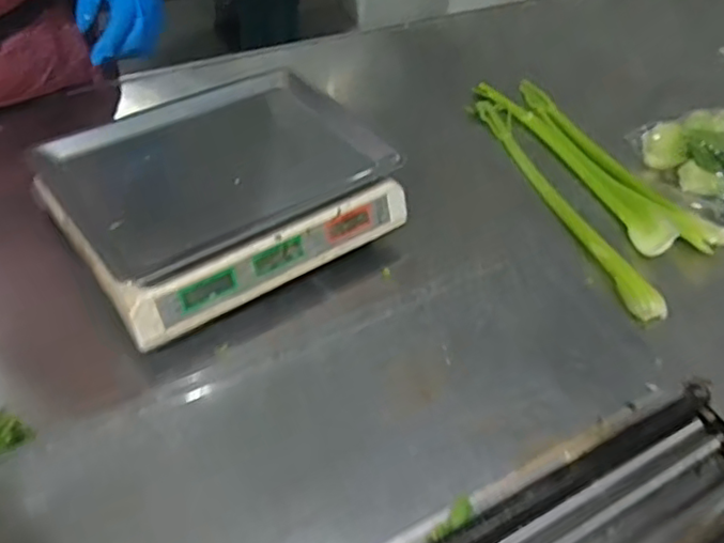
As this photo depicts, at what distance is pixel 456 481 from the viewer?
0.416 m

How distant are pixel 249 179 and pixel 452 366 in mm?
346

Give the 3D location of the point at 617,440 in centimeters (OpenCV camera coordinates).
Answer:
(17.0, 11.2, 44.2)

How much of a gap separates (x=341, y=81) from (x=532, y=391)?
2.152 ft

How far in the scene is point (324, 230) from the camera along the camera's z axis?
705 mm

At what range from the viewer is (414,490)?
40.9 centimetres

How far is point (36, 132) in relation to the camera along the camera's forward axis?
0.890m

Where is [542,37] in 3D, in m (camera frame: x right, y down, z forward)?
(0.366, -0.473, 1.348)

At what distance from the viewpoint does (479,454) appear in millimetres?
433

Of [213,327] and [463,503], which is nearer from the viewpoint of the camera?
[463,503]

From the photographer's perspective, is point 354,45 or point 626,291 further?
point 354,45

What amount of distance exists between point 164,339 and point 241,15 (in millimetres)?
1933

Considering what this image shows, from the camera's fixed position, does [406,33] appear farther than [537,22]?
No

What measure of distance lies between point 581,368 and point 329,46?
2.498 ft

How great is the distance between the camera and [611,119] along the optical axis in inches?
53.21

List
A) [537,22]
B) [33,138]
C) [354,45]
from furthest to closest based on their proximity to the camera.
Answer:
[537,22] > [354,45] > [33,138]

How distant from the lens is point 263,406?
43.2 centimetres

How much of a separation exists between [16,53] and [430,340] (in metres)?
0.696

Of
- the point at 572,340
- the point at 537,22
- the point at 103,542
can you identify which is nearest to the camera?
the point at 103,542

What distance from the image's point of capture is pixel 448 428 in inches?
17.39

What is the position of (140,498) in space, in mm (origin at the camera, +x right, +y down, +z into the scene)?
(-129, 132, 388)

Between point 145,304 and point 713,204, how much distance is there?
2.370 feet

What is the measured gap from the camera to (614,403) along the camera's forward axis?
465 millimetres
